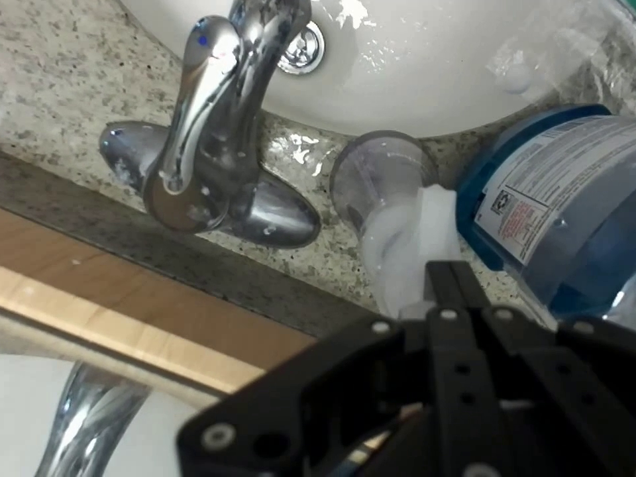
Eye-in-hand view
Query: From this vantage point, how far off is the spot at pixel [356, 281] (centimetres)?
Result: 37.2 centimetres
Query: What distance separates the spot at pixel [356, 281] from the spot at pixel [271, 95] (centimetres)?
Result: 15.0 centimetres
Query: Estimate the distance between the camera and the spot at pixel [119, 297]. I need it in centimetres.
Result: 24.8 centimetres
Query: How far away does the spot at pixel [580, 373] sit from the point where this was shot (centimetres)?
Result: 9.2 centimetres
